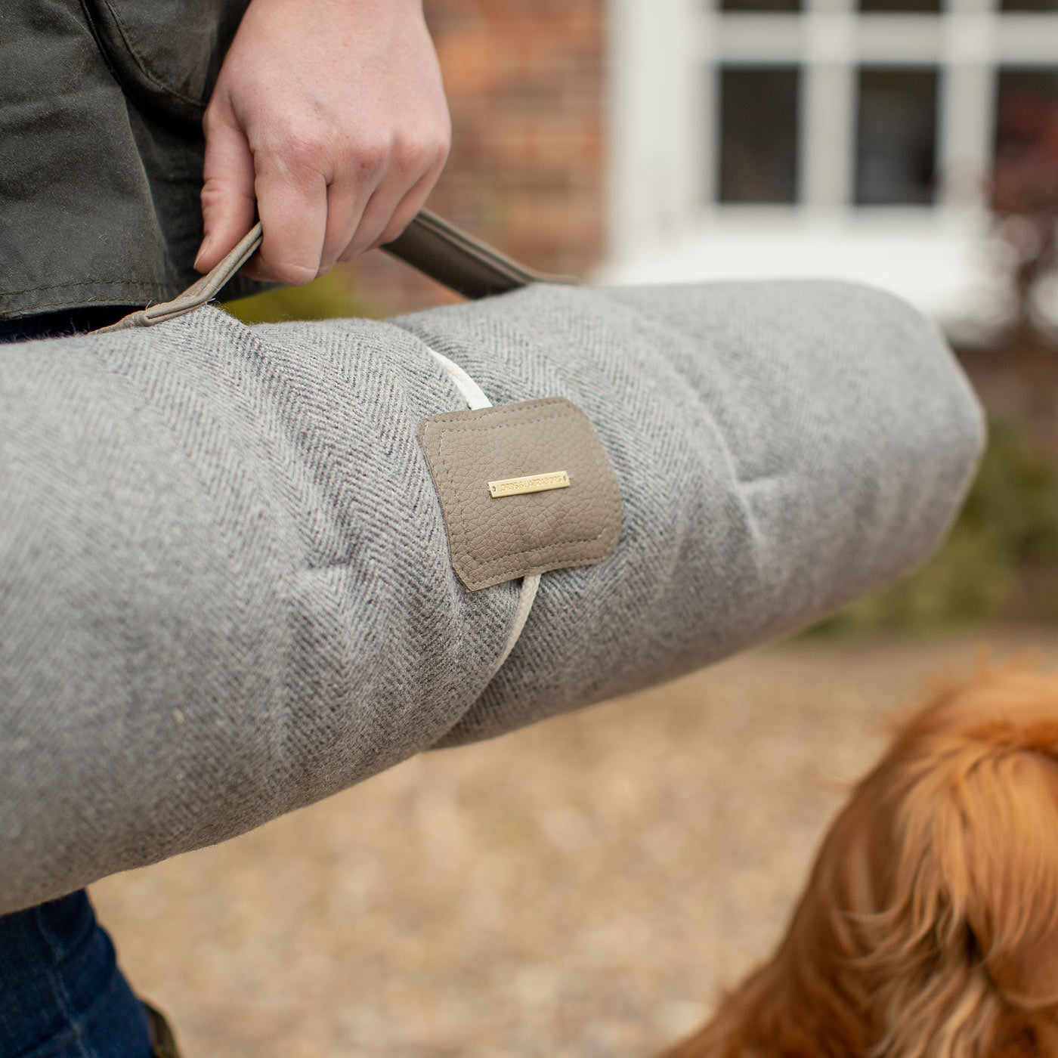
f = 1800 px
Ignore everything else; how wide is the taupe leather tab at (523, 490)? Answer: about 7.3 cm
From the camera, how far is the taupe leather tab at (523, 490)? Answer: about 57.2 cm
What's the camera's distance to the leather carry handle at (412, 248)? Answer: about 71.5 cm
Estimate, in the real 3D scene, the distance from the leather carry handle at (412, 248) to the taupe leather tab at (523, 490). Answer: about 18.0 cm
